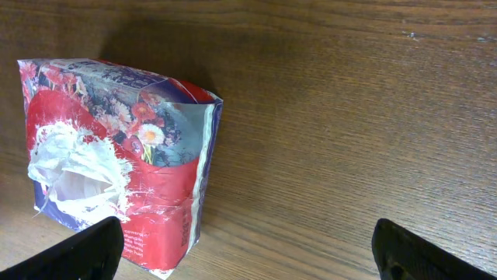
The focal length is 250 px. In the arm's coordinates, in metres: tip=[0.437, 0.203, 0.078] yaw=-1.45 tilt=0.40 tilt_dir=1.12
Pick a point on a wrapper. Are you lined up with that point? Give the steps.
Wrapper: pixel (123, 121)
Where the gripper would land: (287, 165)
Error right in the image ≈ -0.080 m
Error up in the image ≈ 0.034 m
Image right, in the arm's axes = (cos(yaw), sin(yaw)) = (cos(-1.45), sin(-1.45)) = (0.121, -0.993)
Image up, in the arm's axes = (-sin(yaw), cos(yaw)) = (0.993, 0.121)
Move = error right × image right + error up × image up = -0.080 × (0.121, -0.993) + 0.034 × (0.993, 0.121) = (0.024, 0.084) m
Goal = tip + move = (0.437, 0.203) + (0.024, 0.084) = (0.461, 0.287) m
Length of the move = √(0.024² + 0.084²) = 0.087 m
Lined up (within 0.02 m)? 0.087 ≥ 0.02, so no
